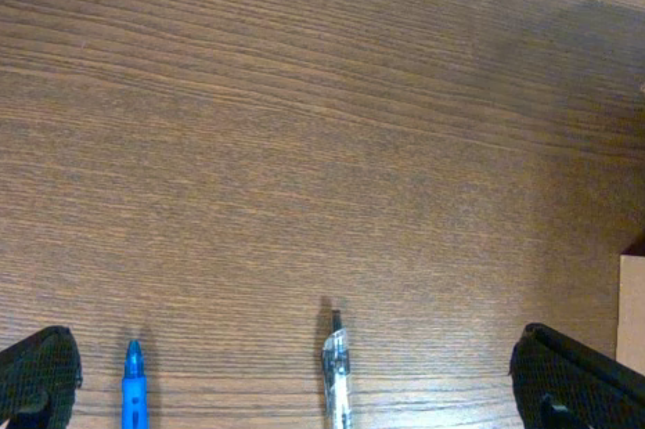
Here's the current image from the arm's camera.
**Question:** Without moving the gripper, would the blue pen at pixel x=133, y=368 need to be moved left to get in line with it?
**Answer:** No.

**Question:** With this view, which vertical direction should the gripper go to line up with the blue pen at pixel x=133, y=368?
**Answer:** Down.

